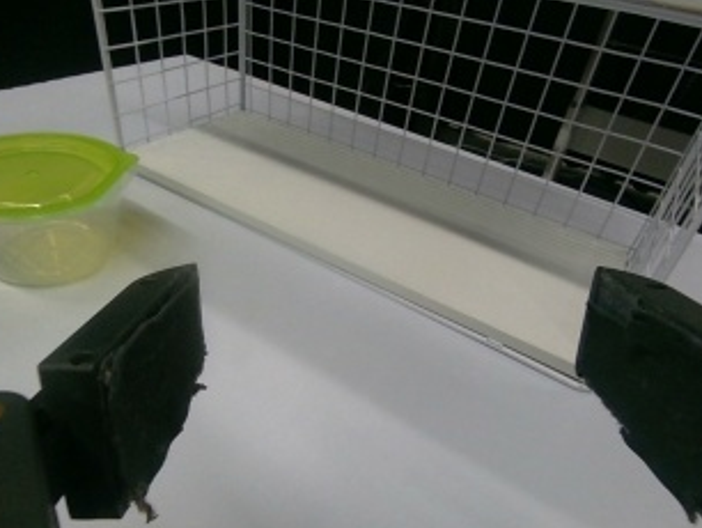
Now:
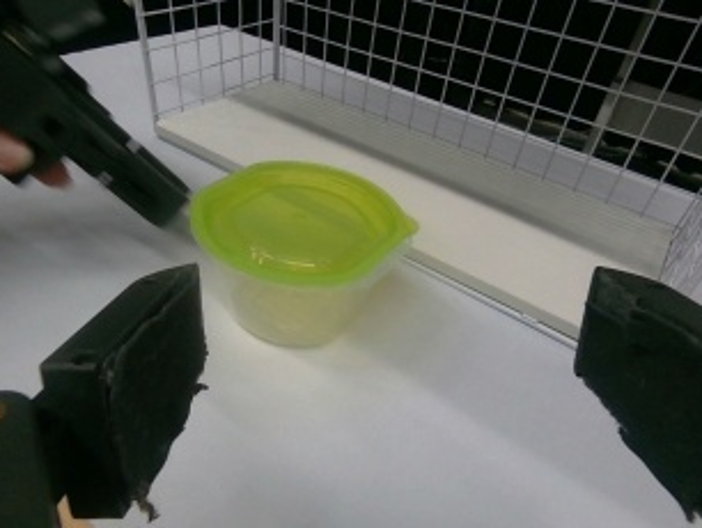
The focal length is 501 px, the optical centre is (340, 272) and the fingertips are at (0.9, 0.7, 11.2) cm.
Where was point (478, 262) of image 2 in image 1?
[444, 288]
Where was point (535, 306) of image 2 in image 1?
[499, 330]
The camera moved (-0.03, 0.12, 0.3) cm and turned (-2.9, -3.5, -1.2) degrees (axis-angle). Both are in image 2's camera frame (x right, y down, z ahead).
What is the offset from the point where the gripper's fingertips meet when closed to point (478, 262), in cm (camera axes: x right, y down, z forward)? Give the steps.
Match in image 1: (444, 288)
Lens distortion: small
Corrected for the turn = (444, 288) rotated by (2.9, 3.5, 1.2) degrees = (476, 265)
Disparity in y = 265 − 262 = 3 px, too small to triangulate
Depth by eye ≈ 31.6 cm
Right of the camera = (x − centre x) × depth / focal length = (478 − 340) × 31.6 / 501 = 8.7 cm
Down from the camera = (y − centre y) × depth / focal length = (262 − 272) × 31.6 / 501 = -0.6 cm
Offset = (right, down, depth) − fingertips = (8.7, -0.6, 31.6) − (0.9, 0.7, 11.2) = (7.8, -1.3, 20.4) cm
Between the fingers? no
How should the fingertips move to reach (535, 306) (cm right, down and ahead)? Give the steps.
Match in image 1: (499, 330)
Lens distortion: small
Corrected for the turn = (499, 330) rotated by (2.9, 3.5, 1.2) degrees = (532, 309)
Disparity in x = 532 − 535 = -3 px, too small to triangulate
Depth by eye ≈ 29.0 cm
Right of the camera = (x − centre x) × depth / focal length = (535 − 340) × 29.0 / 501 = 11.3 cm
Down from the camera = (y − centre y) × depth / focal length = (306 − 272) × 29.0 / 501 = 2.0 cm
Offset = (right, down, depth) − fingertips = (11.3, 2.0, 29.0) − (0.9, 0.7, 11.2) = (10.4, 1.3, 17.8) cm
Between the fingers? no
